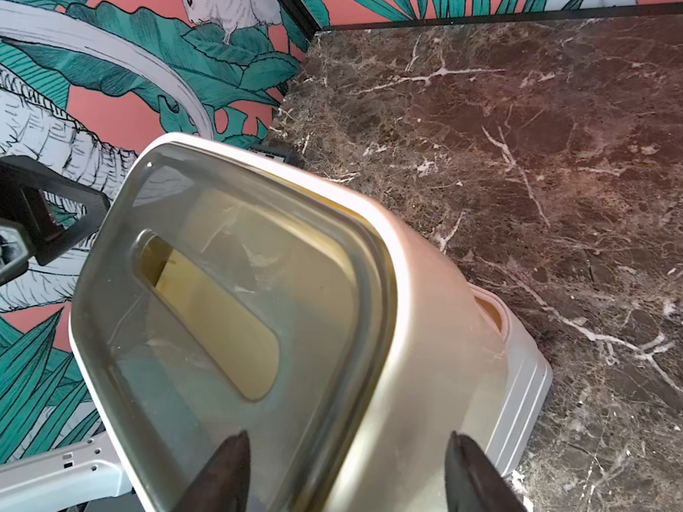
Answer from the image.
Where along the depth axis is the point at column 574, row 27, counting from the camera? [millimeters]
Roughly 506 millimeters.
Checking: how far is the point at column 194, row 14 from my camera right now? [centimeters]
Roughly 68.8 centimeters.
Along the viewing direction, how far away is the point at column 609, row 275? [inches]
Roughly 16.0 inches.
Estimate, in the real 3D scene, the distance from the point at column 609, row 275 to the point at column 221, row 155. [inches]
Roughly 16.4 inches.
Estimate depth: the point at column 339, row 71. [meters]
Roughly 0.746 meters.
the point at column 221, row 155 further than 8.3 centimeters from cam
Yes.
